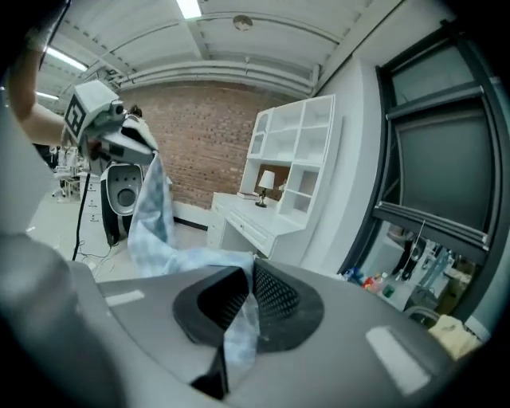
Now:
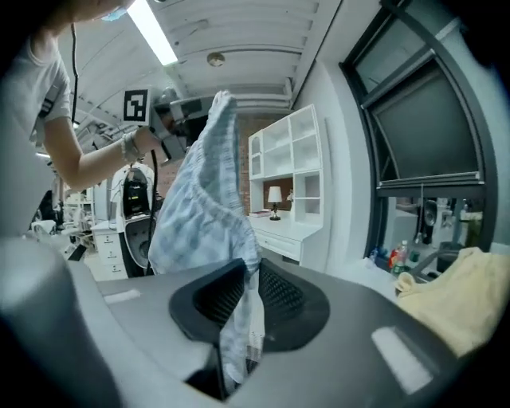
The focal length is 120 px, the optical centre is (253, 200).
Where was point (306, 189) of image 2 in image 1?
[301, 183]
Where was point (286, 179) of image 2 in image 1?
[283, 167]
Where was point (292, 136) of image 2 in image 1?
[302, 123]
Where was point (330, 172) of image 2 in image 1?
[331, 174]
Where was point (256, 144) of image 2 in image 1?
[263, 122]
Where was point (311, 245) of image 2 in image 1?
[287, 244]
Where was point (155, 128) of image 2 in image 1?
moved
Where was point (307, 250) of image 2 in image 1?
[279, 248]
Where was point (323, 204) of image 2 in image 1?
[313, 204]
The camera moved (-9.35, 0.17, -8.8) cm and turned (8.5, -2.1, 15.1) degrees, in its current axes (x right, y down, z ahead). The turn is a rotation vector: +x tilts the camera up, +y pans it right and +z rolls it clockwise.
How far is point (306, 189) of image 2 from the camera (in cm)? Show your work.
Same point in image 1: (301, 183)
Lens distortion: small
With the camera's turn undone = (301, 183) rotated by (-8.5, 2.1, -15.1) degrees = (301, 188)
Shift in x = 301 - 306 = -5 px, too small to triangulate
Estimated depth ≈ 126.6 cm
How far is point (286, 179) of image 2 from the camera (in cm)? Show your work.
Same point in image 1: (283, 167)
Lens distortion: small
With the camera's turn undone = (283, 167) rotated by (-8.5, 2.1, -15.1) degrees = (279, 178)
Shift in x = 279 - 286 = -7 px, too small to triangulate
Estimated depth ≈ 153.9 cm
